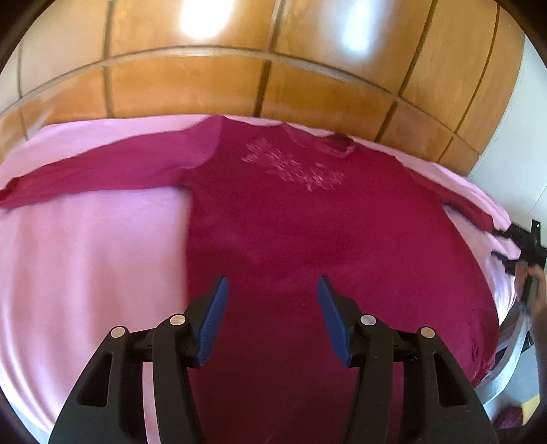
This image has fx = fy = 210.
Prompt: Which is at a greater distance from the camera, point (438, 204) or the glossy orange-brown wooden panel wall located at (191, 85)?
Response: the glossy orange-brown wooden panel wall located at (191, 85)

Prompt: Depth estimate for point (371, 282), please. I need it in cm.
Response: 18.7 cm

Prompt: Estimate how far from the lens point (192, 275) is. I need it in cm.
Response: 16.3 cm

Prompt: Is point (238, 215) farther from the camera than point (304, 181), or is it the other way around?
Response: point (304, 181)

Prompt: nearer the camera? point (130, 167) or point (424, 336)
Response: point (424, 336)

